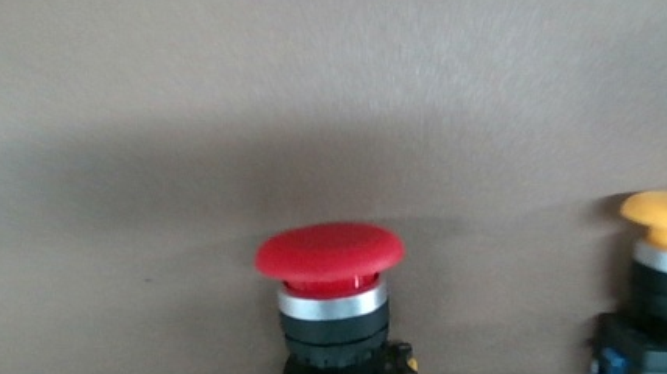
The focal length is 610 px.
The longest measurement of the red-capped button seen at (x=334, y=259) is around 3.6 centimeters.
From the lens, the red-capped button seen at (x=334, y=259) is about 15.0 centimeters away.
